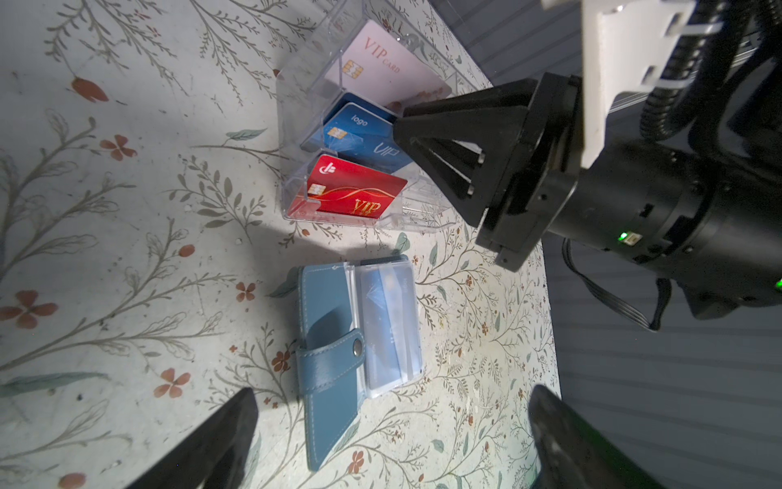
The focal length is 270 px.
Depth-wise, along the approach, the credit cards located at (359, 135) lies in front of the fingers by 13.8 centimeters.
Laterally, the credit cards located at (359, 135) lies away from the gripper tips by 2.0 centimeters left.
